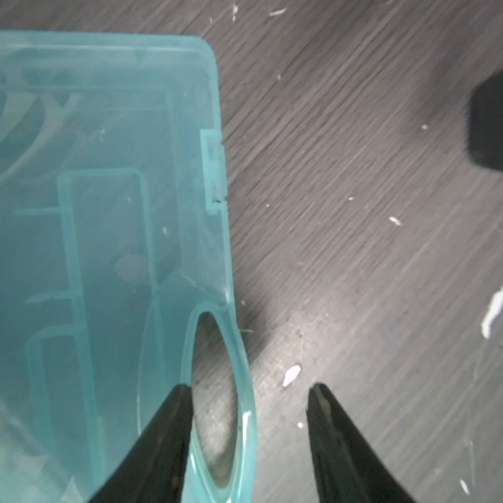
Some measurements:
How much space is there between your fingertips and the side latch near (213, 170)? Tell me briefly. -> Roughly 8.2 centimetres.
